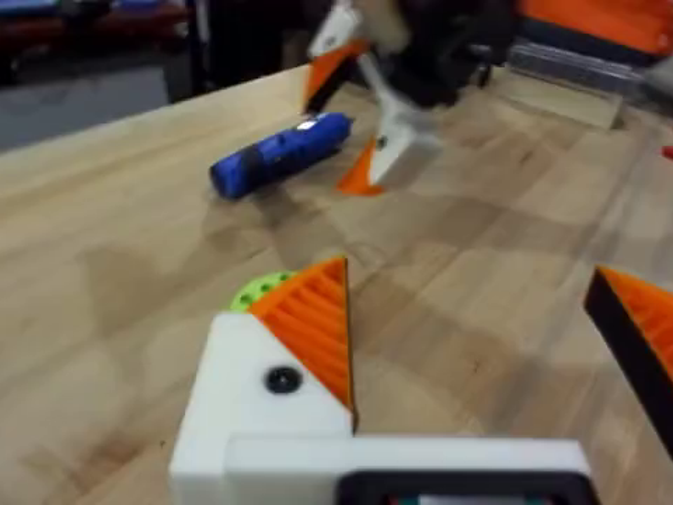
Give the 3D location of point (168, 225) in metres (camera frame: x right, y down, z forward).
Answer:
(-0.156, -0.026, 0.482)

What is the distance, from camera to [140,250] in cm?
44.8

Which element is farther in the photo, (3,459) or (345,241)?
(345,241)

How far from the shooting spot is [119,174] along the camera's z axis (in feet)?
1.794

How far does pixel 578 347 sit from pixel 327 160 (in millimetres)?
346

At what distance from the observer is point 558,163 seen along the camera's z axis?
664mm

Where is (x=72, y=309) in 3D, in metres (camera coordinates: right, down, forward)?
(-0.196, 0.042, 0.384)

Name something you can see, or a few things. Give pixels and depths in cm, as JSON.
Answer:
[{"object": "screwdriver", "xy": [279, 152], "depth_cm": 54.2}]

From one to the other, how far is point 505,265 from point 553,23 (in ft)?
1.631

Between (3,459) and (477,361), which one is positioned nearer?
(3,459)

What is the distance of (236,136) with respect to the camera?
64.2cm

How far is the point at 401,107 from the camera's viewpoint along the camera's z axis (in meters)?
0.384

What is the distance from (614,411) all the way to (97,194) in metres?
0.492

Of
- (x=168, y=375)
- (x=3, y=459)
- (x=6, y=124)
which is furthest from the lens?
(x=6, y=124)

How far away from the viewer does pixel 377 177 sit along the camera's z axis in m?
0.400

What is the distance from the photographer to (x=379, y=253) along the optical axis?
1.557 ft

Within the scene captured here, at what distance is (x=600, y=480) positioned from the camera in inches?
12.25

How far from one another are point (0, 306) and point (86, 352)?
8.5 centimetres
